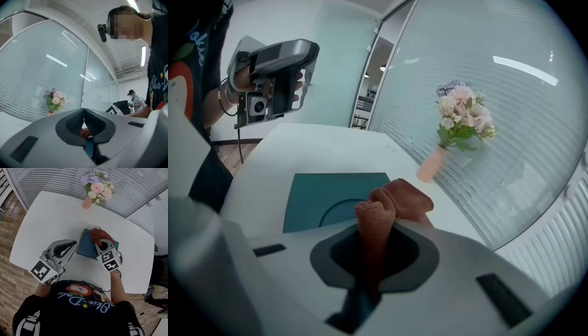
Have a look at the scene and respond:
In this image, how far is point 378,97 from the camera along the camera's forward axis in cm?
76.2

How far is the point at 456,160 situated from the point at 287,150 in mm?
559

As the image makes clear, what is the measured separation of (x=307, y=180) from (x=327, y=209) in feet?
0.176

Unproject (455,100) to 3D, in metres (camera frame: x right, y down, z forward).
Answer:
(0.166, -0.142, 0.163)

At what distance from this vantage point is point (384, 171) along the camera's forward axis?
0.324 meters

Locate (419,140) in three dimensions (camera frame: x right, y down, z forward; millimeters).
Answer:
(196, -131, 460)

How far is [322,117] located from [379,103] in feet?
3.776

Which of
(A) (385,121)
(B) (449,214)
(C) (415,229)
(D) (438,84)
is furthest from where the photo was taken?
(A) (385,121)

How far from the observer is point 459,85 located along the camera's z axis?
6.23 inches

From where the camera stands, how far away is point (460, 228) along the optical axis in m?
0.218

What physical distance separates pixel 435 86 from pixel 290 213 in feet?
1.971

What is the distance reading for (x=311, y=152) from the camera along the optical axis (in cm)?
28.2

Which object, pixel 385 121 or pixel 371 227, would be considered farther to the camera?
pixel 385 121

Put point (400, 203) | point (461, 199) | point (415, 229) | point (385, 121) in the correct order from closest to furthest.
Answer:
point (415, 229), point (400, 203), point (461, 199), point (385, 121)

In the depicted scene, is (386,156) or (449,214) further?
(386,156)

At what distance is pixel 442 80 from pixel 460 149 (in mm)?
326

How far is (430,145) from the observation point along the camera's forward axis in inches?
16.06

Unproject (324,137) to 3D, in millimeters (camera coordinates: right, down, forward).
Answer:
(-220, -125, 379)

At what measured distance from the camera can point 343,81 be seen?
1208mm

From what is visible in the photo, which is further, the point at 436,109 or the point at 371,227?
the point at 436,109

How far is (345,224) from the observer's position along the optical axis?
0.280 feet

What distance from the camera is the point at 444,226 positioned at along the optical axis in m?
0.213

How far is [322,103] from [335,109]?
0.233m
